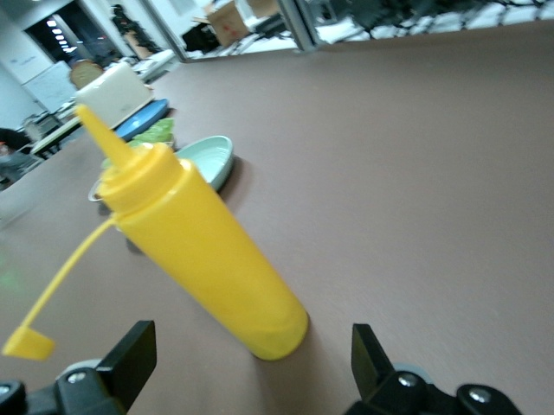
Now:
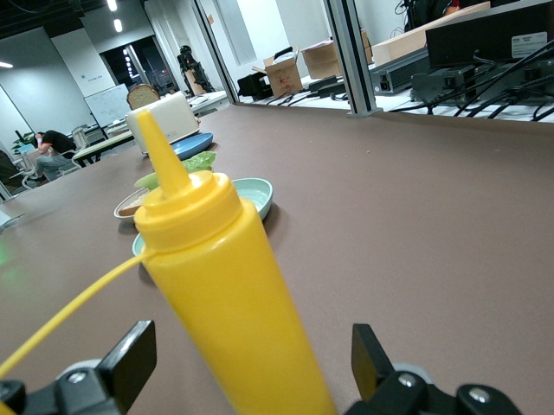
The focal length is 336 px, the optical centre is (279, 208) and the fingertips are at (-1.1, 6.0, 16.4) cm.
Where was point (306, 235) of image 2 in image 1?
[269, 179]
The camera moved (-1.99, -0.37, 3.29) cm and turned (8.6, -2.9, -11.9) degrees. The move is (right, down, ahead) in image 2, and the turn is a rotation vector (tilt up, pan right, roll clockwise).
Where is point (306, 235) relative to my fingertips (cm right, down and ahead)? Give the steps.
Match in image 1: (269, 179)
Lens distortion: small
Corrected for the turn = (269, 179) rotated by (-8.6, 2.9, 11.9) degrees = (287, 230)
Disparity in x = 287 - 306 = -19 px
Pixels from centre = 287 - 279 = 8 px
Depth = (focal length * move right - pixels from centre * move ahead) / disparity = (336 * (-1.99) - 8 * 3.29) / (-19) = (-668.64 - 26.32) / (-19) = -694.96 / (-19) = 36.6 cm
Right of the camera = (x - centre x) * depth / focal length = (306 - 279) * 36.6 / 336 = 2.9 cm
Down from the camera = (y - centre y) * depth / focal length = (235 - 208) * 36.6 / 336 = 2.9 cm
Offset = (right, down, depth) - fingertips = (2.9, 2.9, 36.6) - (-1.1, 6.0, 16.4) = (4.0, -3.1, 20.2) cm
Would the fingertips close on that exact spot? no
